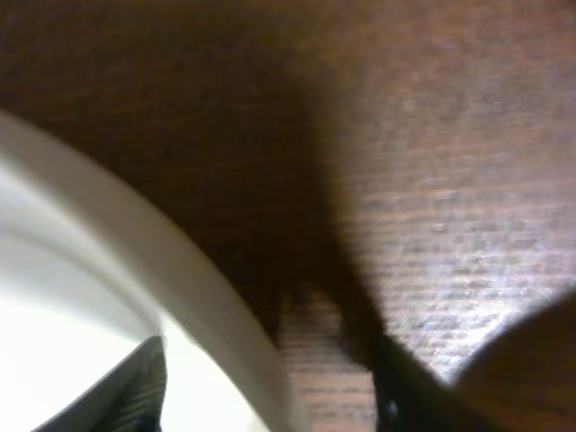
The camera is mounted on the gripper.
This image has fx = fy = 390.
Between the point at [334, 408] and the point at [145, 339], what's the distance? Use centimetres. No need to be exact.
~5 centimetres.
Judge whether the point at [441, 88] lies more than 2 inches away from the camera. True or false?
True.
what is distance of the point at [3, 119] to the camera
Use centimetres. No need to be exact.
~9 centimetres.
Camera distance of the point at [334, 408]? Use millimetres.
~105 millimetres.
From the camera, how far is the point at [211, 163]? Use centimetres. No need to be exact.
~9 centimetres.
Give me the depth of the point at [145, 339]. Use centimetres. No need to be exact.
~9 centimetres.
